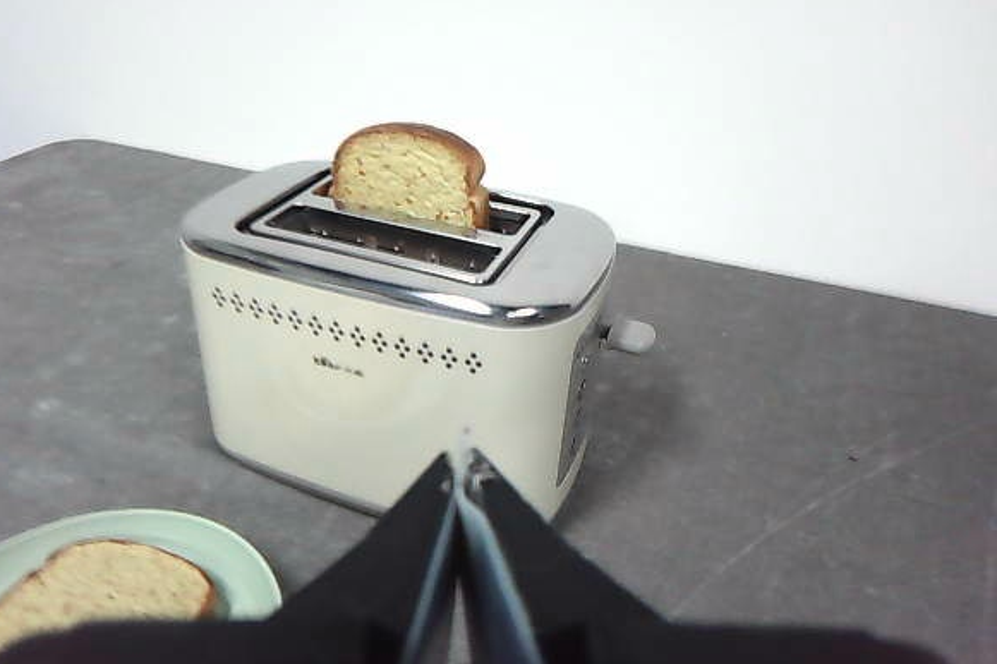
<question>Looking at this image, is the bread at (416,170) narrow enough for a gripper whose fingers open to 13 cm? Answer yes or no.</question>
<answer>Yes</answer>
<question>Looking at the picture, is the toaster down or up from the bread? Just say which.</question>
<answer>Down</answer>
